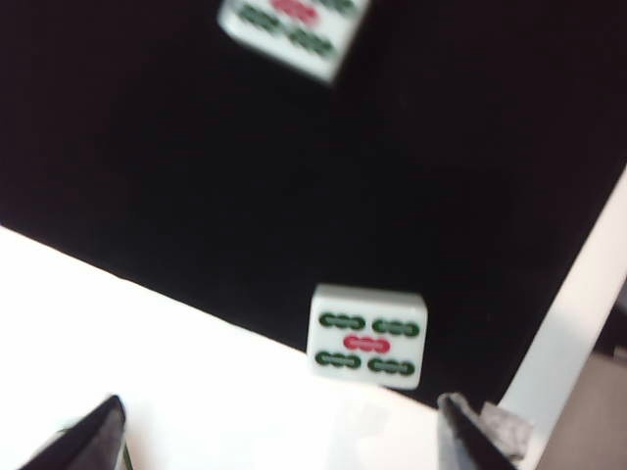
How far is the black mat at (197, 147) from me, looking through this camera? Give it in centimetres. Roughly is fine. around 19 centimetres
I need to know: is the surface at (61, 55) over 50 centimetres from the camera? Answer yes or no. no
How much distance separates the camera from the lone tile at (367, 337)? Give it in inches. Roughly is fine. around 7 inches
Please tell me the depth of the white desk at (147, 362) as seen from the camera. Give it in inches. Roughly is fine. around 8 inches
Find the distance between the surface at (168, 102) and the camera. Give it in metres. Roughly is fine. around 0.19 metres
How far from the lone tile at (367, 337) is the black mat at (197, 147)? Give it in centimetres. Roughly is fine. around 11 centimetres
